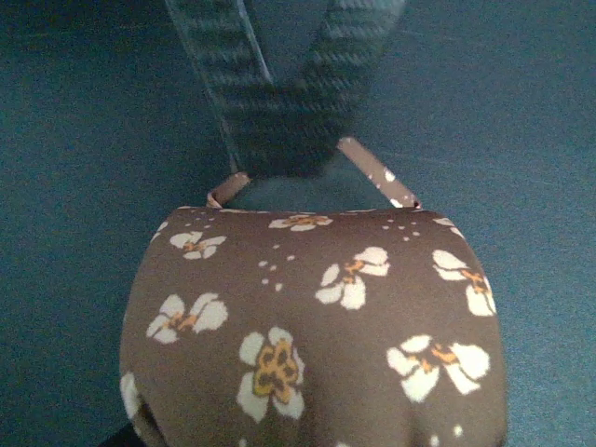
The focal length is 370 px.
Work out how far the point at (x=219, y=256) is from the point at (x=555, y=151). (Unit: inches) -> 5.2
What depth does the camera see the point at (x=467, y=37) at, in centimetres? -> 16.0
